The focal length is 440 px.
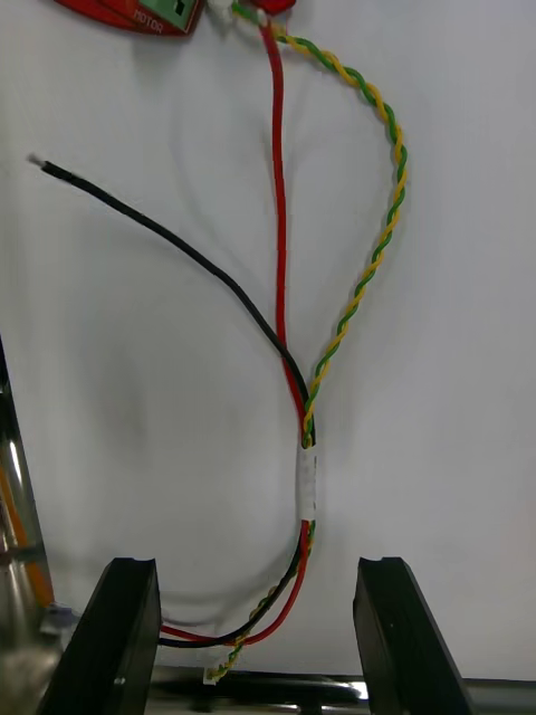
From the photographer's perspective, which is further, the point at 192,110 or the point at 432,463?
the point at 432,463

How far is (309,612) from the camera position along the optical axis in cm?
14.4

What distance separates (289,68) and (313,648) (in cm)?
17.0

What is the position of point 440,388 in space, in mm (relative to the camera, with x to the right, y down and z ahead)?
(47, 8, 115)

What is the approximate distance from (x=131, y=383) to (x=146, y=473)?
28 mm

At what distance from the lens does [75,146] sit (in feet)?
0.319

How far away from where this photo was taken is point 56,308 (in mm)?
111

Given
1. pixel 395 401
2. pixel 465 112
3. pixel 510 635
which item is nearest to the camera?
pixel 465 112

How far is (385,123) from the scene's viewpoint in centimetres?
9.3

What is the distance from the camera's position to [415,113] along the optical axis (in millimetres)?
93

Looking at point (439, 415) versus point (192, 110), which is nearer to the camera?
point (192, 110)

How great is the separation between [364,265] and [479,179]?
31mm

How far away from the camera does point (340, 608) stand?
14.3 centimetres

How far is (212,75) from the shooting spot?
0.091 m

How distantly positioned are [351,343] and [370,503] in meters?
0.050

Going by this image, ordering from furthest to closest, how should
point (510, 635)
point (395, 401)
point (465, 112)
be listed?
point (510, 635)
point (395, 401)
point (465, 112)

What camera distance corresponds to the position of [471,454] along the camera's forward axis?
12.1 centimetres

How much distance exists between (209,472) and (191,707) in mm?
97

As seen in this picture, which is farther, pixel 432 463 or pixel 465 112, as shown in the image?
pixel 432 463

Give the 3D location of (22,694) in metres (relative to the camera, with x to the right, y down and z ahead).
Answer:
(-0.078, 0.112, 0.144)

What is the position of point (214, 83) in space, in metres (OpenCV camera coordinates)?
(-0.009, -0.058, 0.092)

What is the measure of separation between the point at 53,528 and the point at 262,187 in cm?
11.8

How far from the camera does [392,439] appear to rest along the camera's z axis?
0.394ft
